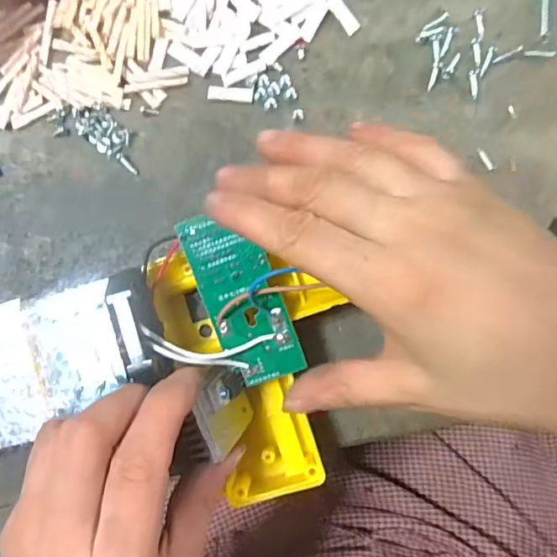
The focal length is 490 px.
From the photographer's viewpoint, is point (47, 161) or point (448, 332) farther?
point (47, 161)

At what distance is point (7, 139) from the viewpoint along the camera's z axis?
10.02 inches

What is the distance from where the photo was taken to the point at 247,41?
0.256 meters

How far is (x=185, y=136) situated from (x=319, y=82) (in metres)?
0.074

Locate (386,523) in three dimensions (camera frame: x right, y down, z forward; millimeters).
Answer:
(82, 192, 383)

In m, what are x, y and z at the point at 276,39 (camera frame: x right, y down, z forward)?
(-0.002, -0.121, 0.257)

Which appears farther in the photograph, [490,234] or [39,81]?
[39,81]

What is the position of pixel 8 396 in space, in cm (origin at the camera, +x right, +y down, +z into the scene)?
(-12.4, 5.4, 21.5)

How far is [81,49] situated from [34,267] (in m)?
0.116

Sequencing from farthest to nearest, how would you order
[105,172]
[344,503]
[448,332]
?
1. [344,503]
2. [105,172]
3. [448,332]

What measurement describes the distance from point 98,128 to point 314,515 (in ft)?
1.118

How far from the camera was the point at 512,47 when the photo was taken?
258 mm

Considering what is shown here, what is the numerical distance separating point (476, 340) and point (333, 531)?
0.288m

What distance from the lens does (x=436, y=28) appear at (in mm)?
256

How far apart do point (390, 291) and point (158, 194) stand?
0.141 m

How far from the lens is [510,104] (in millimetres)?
256

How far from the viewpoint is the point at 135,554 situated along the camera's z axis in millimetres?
153

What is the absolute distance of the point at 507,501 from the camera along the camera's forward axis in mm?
405

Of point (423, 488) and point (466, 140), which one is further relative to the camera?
point (423, 488)

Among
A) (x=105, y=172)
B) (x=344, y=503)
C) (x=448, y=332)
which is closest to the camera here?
(x=448, y=332)

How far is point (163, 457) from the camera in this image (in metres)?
0.165

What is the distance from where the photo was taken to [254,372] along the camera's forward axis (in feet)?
0.710

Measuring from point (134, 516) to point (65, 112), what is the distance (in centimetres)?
20.2
